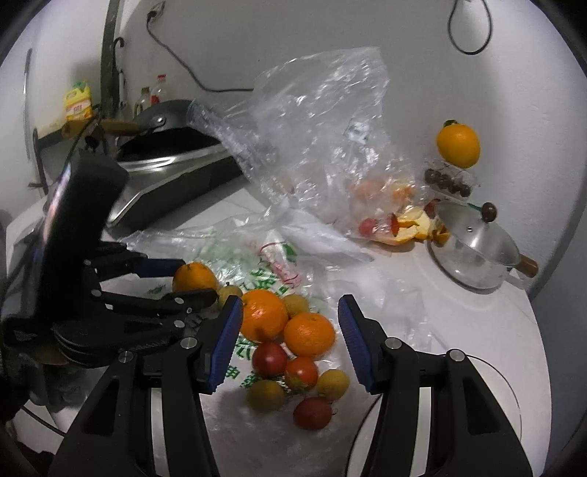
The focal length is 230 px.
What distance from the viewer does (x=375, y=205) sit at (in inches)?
11.09

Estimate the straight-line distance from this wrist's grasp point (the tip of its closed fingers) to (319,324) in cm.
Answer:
4.7

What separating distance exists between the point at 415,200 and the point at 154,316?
0.40m

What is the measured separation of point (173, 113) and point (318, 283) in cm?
43.9

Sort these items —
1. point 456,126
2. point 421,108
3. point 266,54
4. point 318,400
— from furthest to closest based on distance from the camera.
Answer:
point 266,54, point 421,108, point 456,126, point 318,400

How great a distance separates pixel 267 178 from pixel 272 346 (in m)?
0.25

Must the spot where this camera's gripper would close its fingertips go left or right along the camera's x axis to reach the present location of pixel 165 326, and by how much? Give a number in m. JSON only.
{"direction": "left", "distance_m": 0.073}

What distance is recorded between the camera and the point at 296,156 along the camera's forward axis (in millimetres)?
276

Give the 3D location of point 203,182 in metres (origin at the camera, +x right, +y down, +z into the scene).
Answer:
(-0.146, -0.097, 0.354)

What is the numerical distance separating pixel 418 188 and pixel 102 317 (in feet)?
1.45

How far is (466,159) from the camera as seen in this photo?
306 millimetres

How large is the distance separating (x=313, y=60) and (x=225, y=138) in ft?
0.67

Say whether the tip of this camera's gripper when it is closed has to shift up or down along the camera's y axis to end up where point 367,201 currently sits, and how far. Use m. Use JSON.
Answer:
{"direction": "up", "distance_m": 0.086}

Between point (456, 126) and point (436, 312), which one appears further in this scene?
point (456, 126)

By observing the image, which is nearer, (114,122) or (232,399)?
(232,399)

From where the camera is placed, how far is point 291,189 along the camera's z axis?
297 millimetres

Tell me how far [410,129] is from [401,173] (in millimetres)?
187

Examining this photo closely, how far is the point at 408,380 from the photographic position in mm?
53

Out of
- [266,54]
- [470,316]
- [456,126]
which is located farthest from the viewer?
[266,54]

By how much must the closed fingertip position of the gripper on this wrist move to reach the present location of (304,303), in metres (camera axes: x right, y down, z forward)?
(0.012, 0.020, 0.064)

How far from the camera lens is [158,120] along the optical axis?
13.96 inches

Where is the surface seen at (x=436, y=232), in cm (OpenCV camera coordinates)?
(21.1, -1.1, 27.5)

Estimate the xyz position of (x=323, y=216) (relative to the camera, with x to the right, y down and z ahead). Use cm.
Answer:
(4.1, -2.9, 27.8)

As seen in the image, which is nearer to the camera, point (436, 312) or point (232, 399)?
point (232, 399)

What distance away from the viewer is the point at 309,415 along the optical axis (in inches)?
4.41

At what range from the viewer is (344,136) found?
0.868 ft

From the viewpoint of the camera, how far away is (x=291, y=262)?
22.0cm
